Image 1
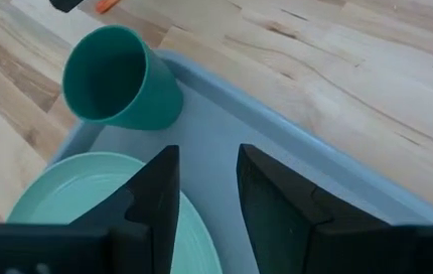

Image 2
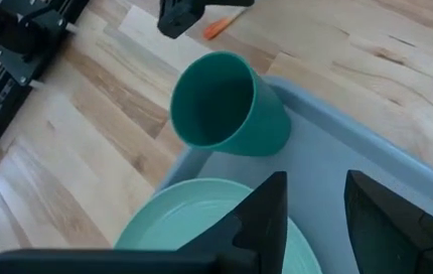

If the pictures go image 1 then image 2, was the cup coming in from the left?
yes
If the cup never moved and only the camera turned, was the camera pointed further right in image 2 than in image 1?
no
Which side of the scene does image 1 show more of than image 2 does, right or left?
right
